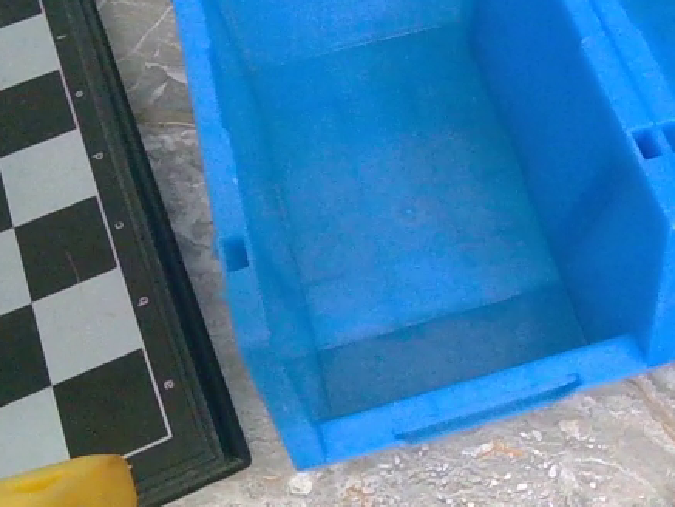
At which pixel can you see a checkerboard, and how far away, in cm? (x=0, y=197), 30.1 centimeters
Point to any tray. (x=587, y=197)
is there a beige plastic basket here nope
